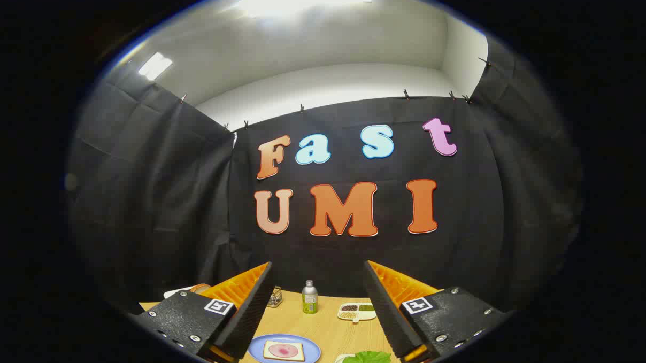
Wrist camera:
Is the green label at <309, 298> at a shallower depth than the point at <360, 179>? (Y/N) Y
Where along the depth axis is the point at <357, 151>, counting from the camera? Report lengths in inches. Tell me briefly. In this image, the depth of the point at <357, 151> is roughly 39.0 inches.
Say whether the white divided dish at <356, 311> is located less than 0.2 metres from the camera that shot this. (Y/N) N
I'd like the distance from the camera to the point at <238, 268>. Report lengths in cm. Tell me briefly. Relative to the camera, the point at <238, 268> sits at a depth of 102.9 centimetres.
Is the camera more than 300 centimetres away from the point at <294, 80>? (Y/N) N
